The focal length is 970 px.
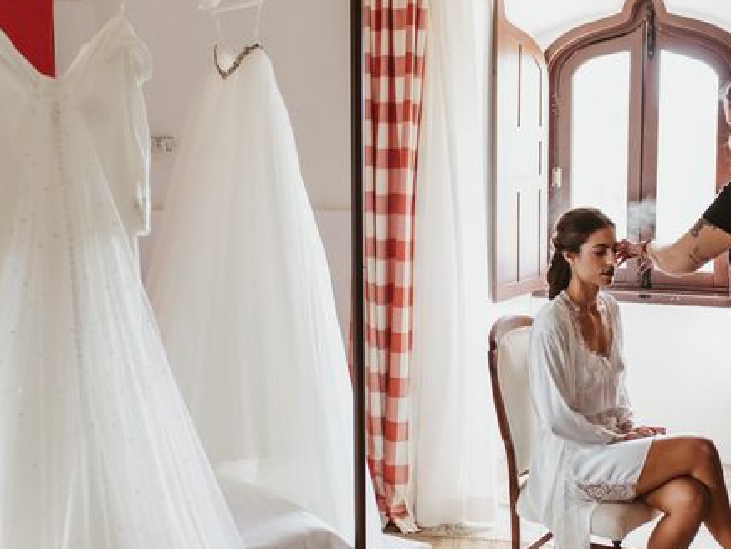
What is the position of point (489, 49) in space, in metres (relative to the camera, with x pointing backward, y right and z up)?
(-4.11, 0.53, 0.97)

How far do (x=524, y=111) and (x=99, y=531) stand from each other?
3111 millimetres

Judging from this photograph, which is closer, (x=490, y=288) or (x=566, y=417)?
(x=566, y=417)

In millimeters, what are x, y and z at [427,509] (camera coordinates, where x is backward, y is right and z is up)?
(-3719, 239, -902)

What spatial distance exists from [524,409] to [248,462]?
847 mm

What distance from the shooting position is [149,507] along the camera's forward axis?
182 cm

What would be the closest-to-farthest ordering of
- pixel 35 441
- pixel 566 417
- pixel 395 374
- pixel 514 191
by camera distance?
pixel 35 441
pixel 566 417
pixel 395 374
pixel 514 191

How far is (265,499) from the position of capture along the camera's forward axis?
2339mm

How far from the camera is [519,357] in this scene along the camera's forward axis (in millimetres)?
2936

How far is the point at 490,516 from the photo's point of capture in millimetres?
3728

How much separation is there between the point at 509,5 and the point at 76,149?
301 centimetres

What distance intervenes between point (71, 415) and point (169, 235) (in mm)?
979

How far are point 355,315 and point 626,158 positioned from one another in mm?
3188

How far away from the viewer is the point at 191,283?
2.65 meters

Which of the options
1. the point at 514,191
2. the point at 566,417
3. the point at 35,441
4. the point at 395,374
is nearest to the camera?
the point at 35,441

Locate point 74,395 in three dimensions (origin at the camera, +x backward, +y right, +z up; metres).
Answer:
(-1.82, -0.53, -0.22)

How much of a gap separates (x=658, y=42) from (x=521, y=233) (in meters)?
1.28

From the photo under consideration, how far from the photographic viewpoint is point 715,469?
2561mm

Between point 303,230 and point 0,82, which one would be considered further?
point 303,230

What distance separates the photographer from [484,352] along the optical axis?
3.76 meters

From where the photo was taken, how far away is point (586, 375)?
2726 mm

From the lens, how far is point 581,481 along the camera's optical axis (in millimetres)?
2618

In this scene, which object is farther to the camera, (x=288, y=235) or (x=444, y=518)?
(x=444, y=518)
